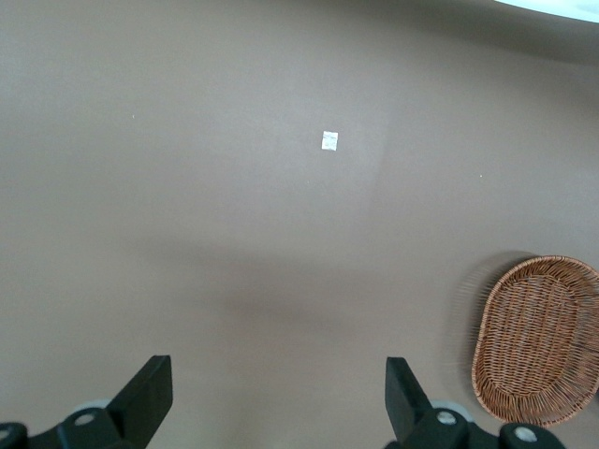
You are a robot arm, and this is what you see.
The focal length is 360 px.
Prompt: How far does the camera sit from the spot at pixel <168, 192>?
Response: 0.585 meters.

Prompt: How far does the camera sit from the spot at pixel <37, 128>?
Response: 0.567 meters.

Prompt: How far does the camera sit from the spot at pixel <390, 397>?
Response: 0.128 meters.

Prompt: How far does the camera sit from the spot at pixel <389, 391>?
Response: 0.129 meters.

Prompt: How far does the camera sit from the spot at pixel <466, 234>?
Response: 0.608 meters.

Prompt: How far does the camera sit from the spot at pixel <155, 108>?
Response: 0.566 meters.

